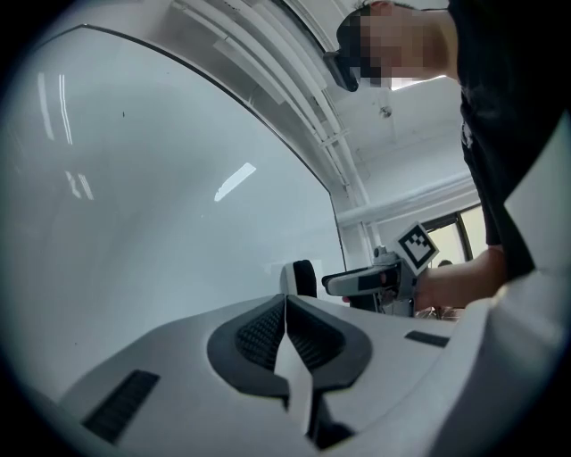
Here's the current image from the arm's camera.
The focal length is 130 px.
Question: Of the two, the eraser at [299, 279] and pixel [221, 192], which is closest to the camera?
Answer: pixel [221, 192]

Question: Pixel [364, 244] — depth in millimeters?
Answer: Estimated at 1847 mm.

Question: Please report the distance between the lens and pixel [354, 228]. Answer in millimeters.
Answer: 2175 mm, roughly.

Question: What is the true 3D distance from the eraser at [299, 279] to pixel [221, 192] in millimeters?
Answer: Roughly 193 mm in a straight line.

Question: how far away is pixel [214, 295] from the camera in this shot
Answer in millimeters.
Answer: Looks like 142 mm.

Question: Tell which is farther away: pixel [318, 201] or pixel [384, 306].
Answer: My answer is pixel [318, 201].

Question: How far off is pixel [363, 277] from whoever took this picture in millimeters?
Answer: Around 176 mm.

